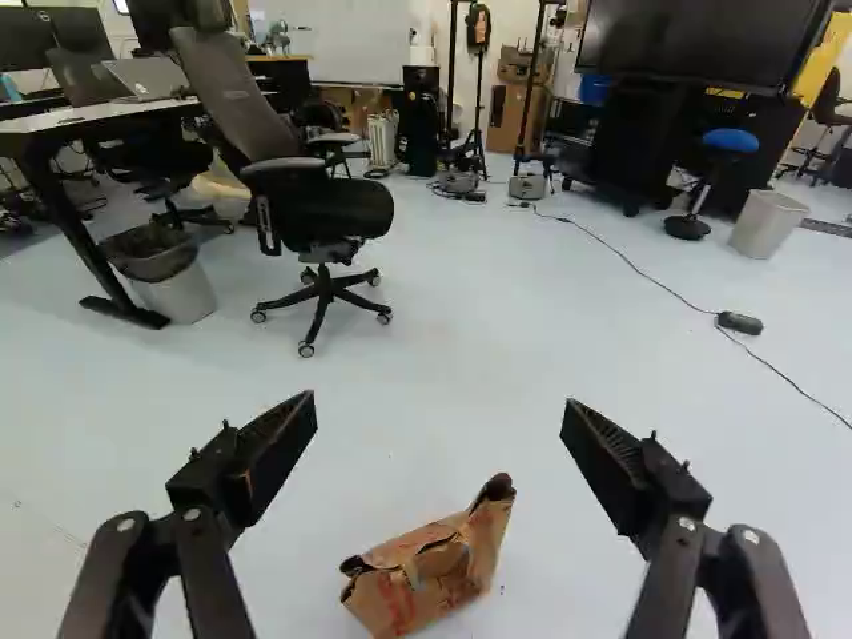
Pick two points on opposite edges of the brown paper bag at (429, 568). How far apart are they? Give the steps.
True size ~ 34.5 cm
Edge pixels: (352, 613), (508, 524)
Apparent size = sqrt((508 - 352)**2 + (613 - 524)**2) = 180 px
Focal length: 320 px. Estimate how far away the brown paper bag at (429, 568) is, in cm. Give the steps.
Distance = focal length * true size / apparent size = 320 * 34.5 / 180 = 61.3 cm
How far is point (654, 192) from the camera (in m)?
2.84
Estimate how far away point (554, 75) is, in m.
4.08
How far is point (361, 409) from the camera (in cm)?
121.2
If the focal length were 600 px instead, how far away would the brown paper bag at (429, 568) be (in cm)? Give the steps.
Distance = focal length * true size / apparent size = 600 * 34.5 / 180 = 115.0 cm
